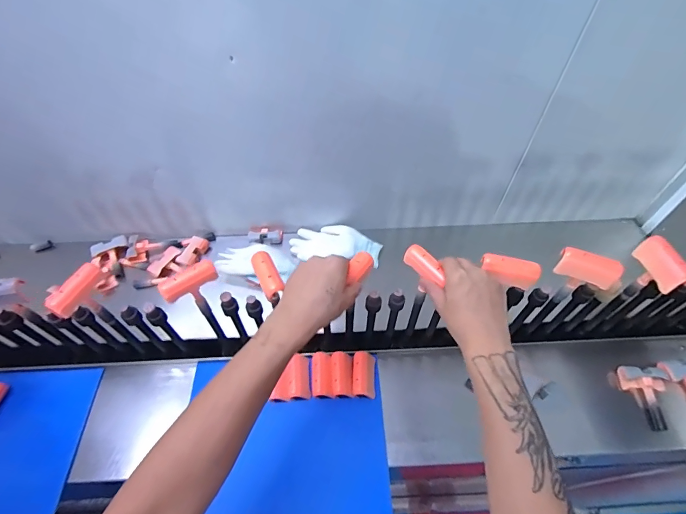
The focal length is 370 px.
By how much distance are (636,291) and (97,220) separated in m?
1.071

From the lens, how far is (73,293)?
19.64 inches

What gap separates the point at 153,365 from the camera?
74.0 centimetres

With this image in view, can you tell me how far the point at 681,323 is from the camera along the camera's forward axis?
0.712 metres

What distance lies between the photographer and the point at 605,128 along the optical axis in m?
0.835

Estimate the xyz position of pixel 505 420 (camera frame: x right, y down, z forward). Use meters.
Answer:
(0.166, 0.167, 0.381)

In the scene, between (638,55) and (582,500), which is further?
(582,500)

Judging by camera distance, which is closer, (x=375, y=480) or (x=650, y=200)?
(x=375, y=480)

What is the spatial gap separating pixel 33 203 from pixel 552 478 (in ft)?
6.540

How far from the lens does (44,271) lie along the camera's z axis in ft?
2.883

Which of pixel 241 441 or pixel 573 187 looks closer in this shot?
pixel 241 441

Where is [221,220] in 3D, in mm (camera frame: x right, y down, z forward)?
(-285, -85, 876)

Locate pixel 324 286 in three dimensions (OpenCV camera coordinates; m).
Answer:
(-0.021, 0.033, 0.429)

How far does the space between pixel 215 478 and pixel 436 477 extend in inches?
47.46

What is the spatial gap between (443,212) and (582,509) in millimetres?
1191

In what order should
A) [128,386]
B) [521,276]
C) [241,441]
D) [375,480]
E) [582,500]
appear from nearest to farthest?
[241,441] < [521,276] < [375,480] < [128,386] < [582,500]

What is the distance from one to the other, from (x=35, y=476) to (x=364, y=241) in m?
0.750

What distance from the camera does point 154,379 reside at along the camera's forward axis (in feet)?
2.439

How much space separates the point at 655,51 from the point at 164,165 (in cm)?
99.0

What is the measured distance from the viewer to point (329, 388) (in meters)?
0.649

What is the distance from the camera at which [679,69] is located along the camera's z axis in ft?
2.337

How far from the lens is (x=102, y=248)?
84.3cm

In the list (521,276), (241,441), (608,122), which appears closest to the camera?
(241,441)
